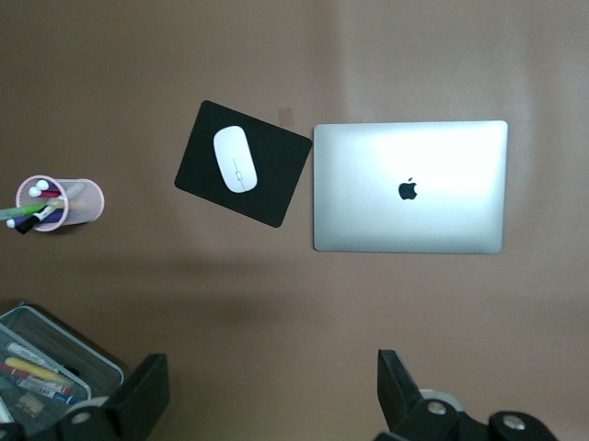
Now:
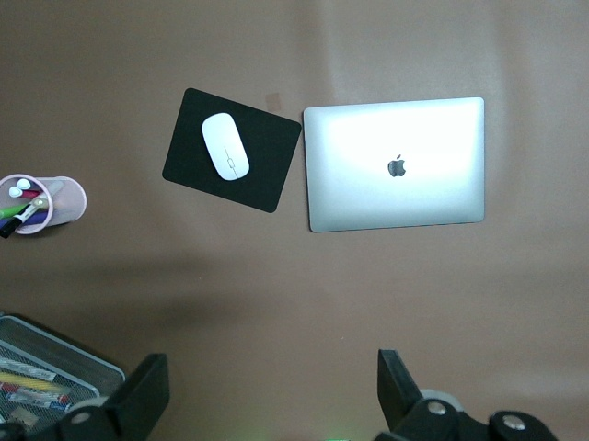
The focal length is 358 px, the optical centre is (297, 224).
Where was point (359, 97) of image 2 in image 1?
[373, 116]
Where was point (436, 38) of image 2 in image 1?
[458, 57]
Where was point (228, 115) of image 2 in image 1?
[240, 128]
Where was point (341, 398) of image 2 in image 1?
[336, 425]
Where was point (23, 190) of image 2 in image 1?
[42, 191]
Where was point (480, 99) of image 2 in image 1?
[504, 123]
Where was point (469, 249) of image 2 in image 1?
[484, 282]
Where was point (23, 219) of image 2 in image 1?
[41, 217]
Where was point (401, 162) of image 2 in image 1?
[413, 185]
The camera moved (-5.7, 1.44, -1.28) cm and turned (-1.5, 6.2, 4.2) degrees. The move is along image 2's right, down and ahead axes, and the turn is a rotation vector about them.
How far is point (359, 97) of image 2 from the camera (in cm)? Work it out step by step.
Same point in image 1: (373, 116)
Lens distortion: small
With the camera's turn undone = (373, 116) rotated by (1.5, -6.2, -4.2) degrees = (325, 104)
Parallax in x = 325 - 359 = -34 px
Pixels from centre = 325 - 297 = 28 px
Depth = (focal length * move right - pixels from centre * move ahead) / parallax = (358 * (-5.7) - 28 * (-1.28)) / (-34) = (-2040.6 - (-35.84)) / (-34) = -2004.76 / (-34) = 59.0 cm
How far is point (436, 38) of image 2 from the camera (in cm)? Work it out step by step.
Same point in image 1: (458, 57)
Lens distortion: small
With the camera's turn undone = (458, 57) rotated by (1.5, -6.2, -4.2) degrees = (403, 43)
Parallax in x = 403 - 436 = -33 px
Pixels from centre = 403 - 297 = 106 px
Depth = (focal length * move right - pixels from centre * move ahead) / parallax = (358 * (-5.7) - 106 * (-1.28)) / (-33) = (-2040.6 - (-135.68)) / (-33) = -1904.92 / (-33) = 57.7 cm
